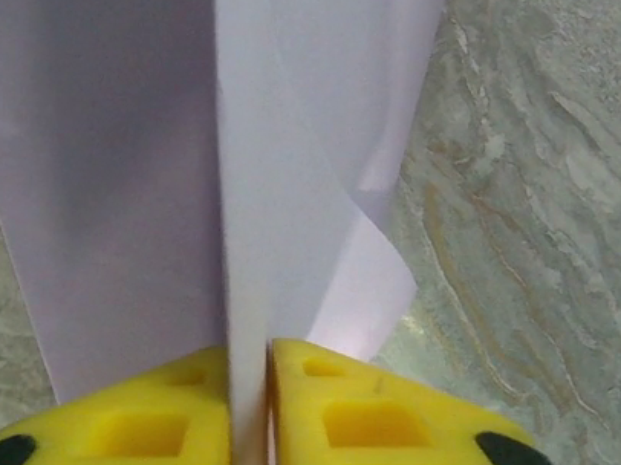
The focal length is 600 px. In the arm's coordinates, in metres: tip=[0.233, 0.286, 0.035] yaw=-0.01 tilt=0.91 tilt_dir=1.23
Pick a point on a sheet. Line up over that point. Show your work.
Sheet: at (110, 130)
Spot straight below the gripper: (256, 372)
Error right in the picture ~ -0.022 m
Error up in the picture ~ 0.045 m
Picture right, in the arm's axes = (cos(yaw), sin(yaw)) = (cos(-0.01), sin(-0.01)) = (1.000, -0.010)
Picture up, in the arm's axes = (-sin(yaw), cos(yaw)) = (0.010, 1.000)
Move = error right * picture right + error up * picture up = -0.022 * (1.000, -0.010) + 0.045 * (0.010, 1.000) = (-0.022, 0.045) m
New position = tip + move = (0.233, 0.286) + (-0.022, 0.045) = (0.211, 0.331) m
Length of the move = sqrt((-0.022)**2 + 0.045**2) = 0.050 m
Lined up before moving (within 0.02 m)? 0.050 >= 0.02, so no
